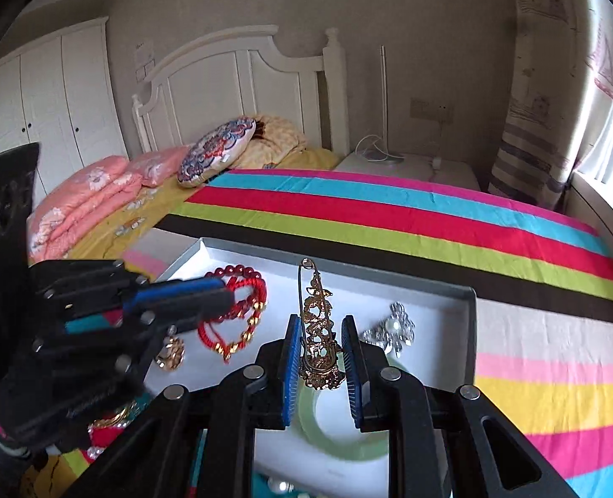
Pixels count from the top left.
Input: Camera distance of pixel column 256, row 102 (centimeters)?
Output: 109.1 cm.
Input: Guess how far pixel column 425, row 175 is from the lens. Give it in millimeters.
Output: 784 mm.
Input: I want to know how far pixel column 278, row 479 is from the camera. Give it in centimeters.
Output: 10.5 cm.
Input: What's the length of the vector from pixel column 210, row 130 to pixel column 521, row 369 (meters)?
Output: 1.565 m.
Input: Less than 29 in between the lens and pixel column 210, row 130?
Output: No.
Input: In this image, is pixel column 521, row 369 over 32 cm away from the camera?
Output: No.
